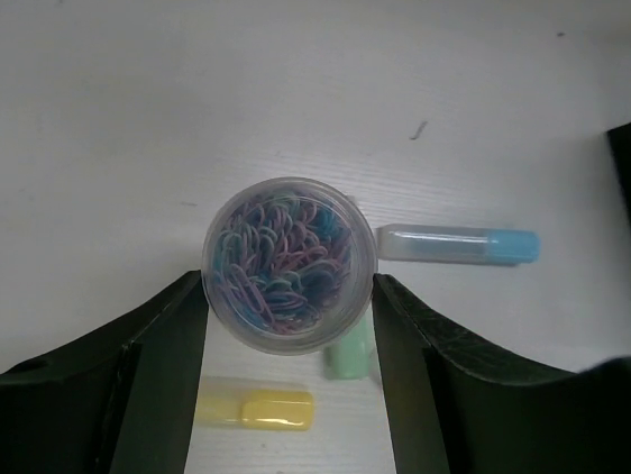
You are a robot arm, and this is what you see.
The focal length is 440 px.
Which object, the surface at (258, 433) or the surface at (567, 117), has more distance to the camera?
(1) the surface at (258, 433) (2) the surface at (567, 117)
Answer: (2)
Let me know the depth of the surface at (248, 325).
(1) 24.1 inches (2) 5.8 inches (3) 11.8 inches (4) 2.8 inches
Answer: (2)
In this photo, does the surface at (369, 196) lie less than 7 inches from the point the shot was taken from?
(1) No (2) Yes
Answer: (1)
